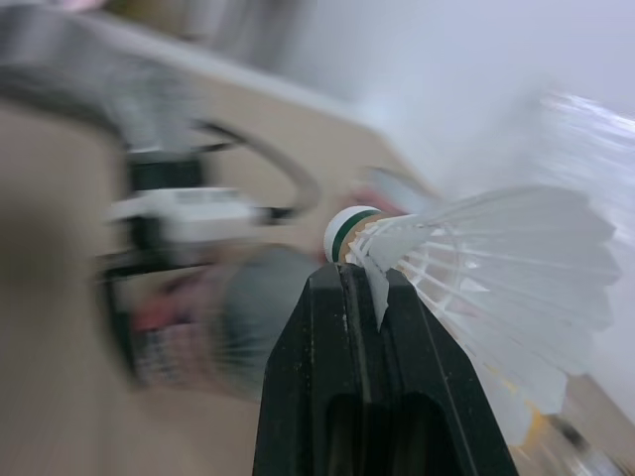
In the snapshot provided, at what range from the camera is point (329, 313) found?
0.225ft

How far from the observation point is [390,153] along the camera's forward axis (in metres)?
0.85

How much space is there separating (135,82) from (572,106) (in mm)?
441

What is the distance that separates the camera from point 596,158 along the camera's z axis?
404 mm

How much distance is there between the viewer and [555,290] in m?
0.12

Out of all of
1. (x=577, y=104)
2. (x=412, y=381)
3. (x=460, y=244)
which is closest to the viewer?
(x=412, y=381)

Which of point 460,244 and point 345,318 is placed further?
point 460,244

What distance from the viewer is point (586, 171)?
0.41m

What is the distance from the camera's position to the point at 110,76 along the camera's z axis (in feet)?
0.77

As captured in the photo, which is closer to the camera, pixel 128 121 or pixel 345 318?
pixel 345 318

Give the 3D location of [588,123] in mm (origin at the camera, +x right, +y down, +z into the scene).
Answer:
(290, -123, 413)

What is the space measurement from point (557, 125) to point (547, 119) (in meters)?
0.01

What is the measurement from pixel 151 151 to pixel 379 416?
0.723 ft

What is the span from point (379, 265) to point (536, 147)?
44.8cm

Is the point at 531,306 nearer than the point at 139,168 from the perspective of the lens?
Yes

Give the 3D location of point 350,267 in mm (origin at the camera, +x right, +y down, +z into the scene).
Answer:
(7, 6, 83)

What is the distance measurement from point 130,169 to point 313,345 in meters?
0.21

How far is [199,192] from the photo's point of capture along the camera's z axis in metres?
0.23

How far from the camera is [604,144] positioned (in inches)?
15.77

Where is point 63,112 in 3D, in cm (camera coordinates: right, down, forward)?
(-15.7, -7.7, 23.5)

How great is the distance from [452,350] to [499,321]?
0.07 metres

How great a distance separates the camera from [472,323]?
0.13 m

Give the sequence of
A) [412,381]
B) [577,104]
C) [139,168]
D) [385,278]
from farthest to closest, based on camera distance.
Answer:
[577,104] → [139,168] → [385,278] → [412,381]
